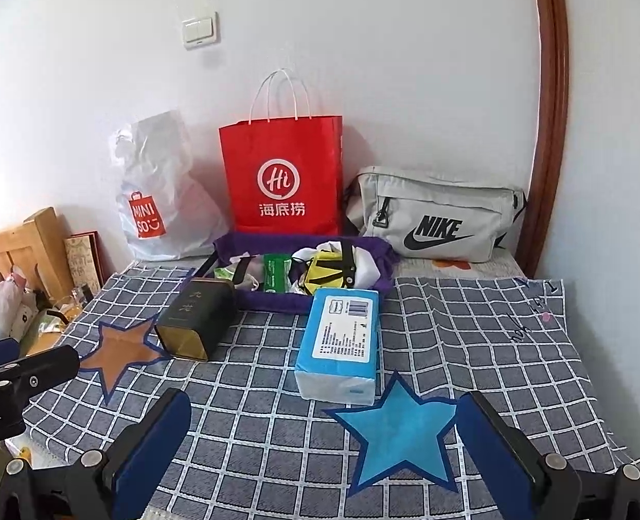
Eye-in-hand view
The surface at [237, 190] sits 0.641 metres from the camera.
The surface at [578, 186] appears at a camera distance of 0.508 metres.
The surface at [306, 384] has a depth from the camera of 0.336 metres.
